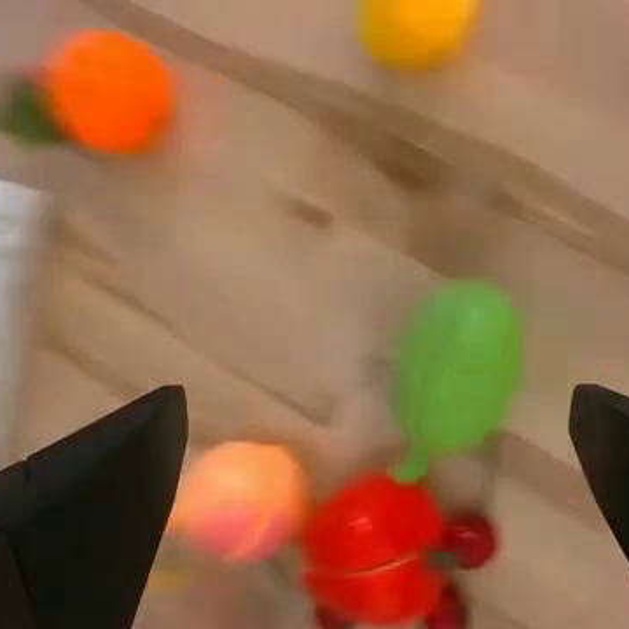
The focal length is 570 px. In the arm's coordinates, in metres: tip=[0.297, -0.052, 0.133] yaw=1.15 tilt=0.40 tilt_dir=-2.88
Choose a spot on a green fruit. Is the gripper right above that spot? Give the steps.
Green fruit: at (458, 359)
Spot straight below the gripper: (443, 348)
Error right in the image ≈ 0.006 m
Error up in the image ≈ -0.004 m
Image right, in the arm's axes = (cos(yaw), sin(yaw)) = (cos(1.15), sin(1.15)) = (0.408, 0.913)
Image up, in the arm's axes = (-sin(yaw), cos(yaw)) = (-0.913, 0.408)
Move = error right × image right + error up × image up = 0.006 × (0.408, 0.913) + (-0.004) × (-0.913, 0.408) = (0.006, 0.004) m
Goal = tip + move = (0.297, -0.052) + (0.006, 0.004) = (0.303, -0.048) m
Distance to move = √(0.006² + 0.004²) = 0.007 m
Lined up (within 0.02 m)? 0.007 < 0.02, so yes
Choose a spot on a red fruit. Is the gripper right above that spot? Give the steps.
Red fruit: at (470, 532)
Spot straight below the gripper: (443, 348)
Error right in the image ≈ 0.011 m
Error up in the image ≈ -0.079 m
Image right, in the arm's axes = (cos(yaw), sin(yaw)) = (cos(1.15), sin(1.15)) = (0.408, 0.913)
Image up, in the arm's axes = (-sin(yaw), cos(yaw)) = (-0.913, 0.408)
Move = error right × image right + error up × image up = 0.011 × (0.408, 0.913) + (-0.079) × (-0.913, 0.408) = (0.077, -0.022) m
Goal = tip + move = (0.297, -0.052) + (0.077, -0.022) = (0.374, -0.074) m
Distance to move = √(0.077² + (-0.022)²) = 0.080 m
Lined up (within 0.02 m)? 0.080 ≥ 0.02, so no
